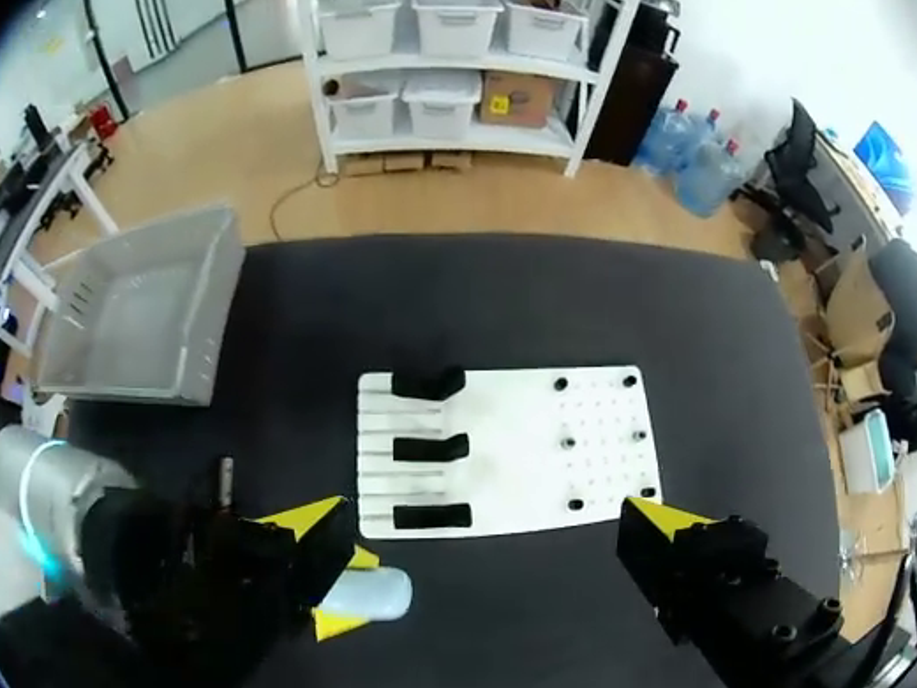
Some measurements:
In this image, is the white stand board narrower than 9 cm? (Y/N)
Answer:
N
